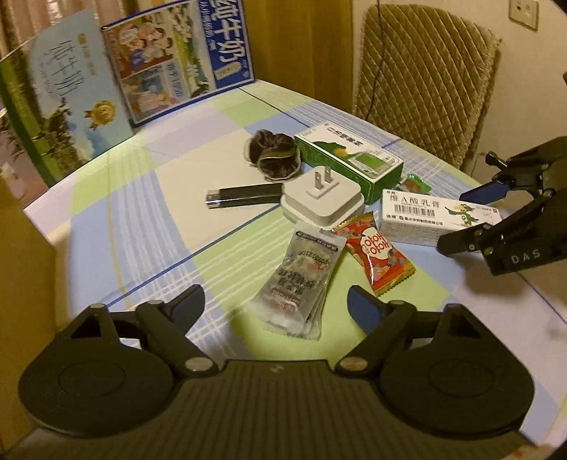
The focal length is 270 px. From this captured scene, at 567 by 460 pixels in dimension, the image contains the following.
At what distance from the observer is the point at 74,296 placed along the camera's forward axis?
20.8 centimetres

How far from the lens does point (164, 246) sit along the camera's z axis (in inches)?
9.54

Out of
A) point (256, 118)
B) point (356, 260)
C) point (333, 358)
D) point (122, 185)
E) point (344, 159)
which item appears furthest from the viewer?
point (256, 118)

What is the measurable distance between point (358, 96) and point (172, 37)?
62.3cm

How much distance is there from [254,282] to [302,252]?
0.154 feet

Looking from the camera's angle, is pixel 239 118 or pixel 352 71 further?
pixel 352 71

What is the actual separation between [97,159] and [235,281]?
38.4 centimetres

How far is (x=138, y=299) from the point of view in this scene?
20.5 centimetres

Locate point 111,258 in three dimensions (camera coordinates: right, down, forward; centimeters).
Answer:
(-17.4, 3.6, 23.8)

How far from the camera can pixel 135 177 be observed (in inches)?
13.00

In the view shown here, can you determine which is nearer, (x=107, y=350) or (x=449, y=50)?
(x=107, y=350)

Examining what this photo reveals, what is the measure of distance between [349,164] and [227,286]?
0.532ft

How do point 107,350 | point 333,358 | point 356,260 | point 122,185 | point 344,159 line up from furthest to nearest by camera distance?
point 122,185
point 344,159
point 356,260
point 333,358
point 107,350

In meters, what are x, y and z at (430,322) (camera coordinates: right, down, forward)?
(0.055, 0.036, 0.080)

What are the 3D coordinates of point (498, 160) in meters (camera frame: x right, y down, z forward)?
(0.368, -0.106, 0.316)

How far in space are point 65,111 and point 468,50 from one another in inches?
34.03

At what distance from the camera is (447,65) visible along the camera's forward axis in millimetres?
486

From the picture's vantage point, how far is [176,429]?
0.037 m

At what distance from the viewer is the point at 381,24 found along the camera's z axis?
1.839 feet

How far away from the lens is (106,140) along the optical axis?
0.395 m

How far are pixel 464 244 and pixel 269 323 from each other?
0.538 feet

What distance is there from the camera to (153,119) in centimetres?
46.3
